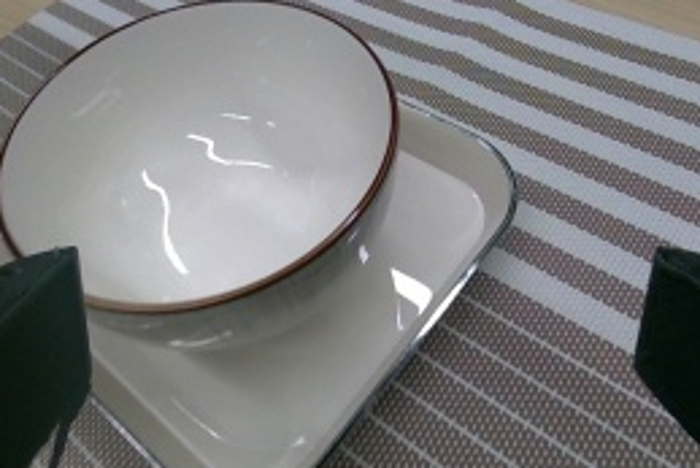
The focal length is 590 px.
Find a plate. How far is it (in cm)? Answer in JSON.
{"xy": [236, 415], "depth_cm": 18.5}
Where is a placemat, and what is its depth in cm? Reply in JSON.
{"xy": [698, 150], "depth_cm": 22.0}
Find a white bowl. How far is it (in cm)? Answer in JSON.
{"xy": [141, 158], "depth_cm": 19.4}
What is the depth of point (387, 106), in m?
0.164
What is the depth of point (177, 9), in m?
0.197
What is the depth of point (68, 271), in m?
0.079
